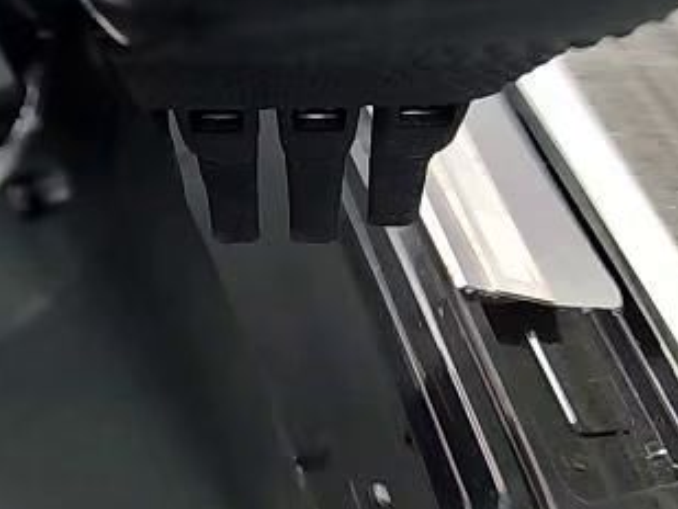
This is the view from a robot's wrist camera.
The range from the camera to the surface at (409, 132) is 5 in.
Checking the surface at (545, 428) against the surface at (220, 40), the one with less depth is the surface at (220, 40).
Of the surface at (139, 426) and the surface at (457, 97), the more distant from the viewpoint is the surface at (457, 97).
